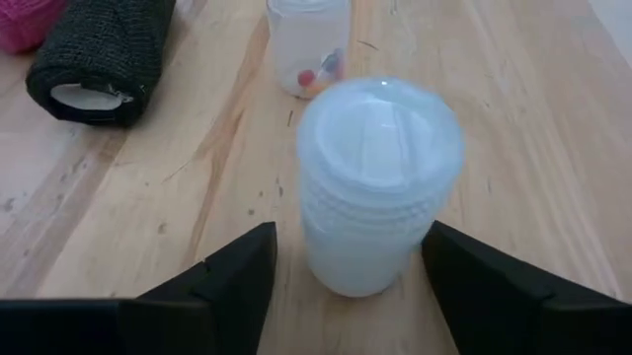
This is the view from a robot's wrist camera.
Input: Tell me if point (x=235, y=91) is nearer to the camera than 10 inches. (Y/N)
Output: Y
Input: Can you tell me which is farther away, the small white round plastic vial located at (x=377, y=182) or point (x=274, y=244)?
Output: Of the two, the small white round plastic vial located at (x=377, y=182) and point (x=274, y=244), the farther is point (x=274, y=244).
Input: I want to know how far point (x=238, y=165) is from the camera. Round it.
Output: Along the camera's viewing axis, point (x=238, y=165) is 5 inches out.
